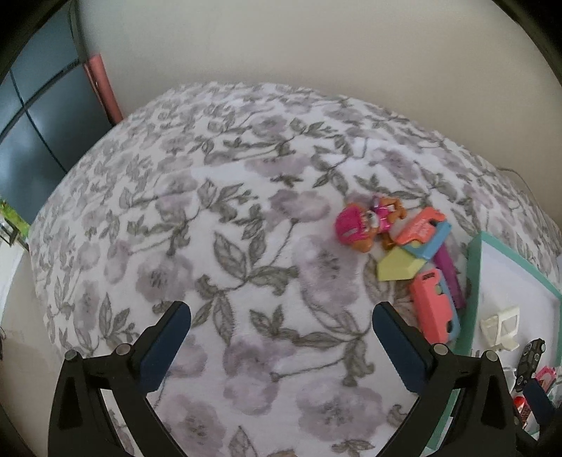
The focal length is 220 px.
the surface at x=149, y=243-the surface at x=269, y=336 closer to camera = surface at x=269, y=336
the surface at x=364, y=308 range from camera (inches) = 6.8
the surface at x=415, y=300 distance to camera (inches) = 6.5
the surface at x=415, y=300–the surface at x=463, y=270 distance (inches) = 3.4
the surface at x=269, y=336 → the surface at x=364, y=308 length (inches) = 3.4
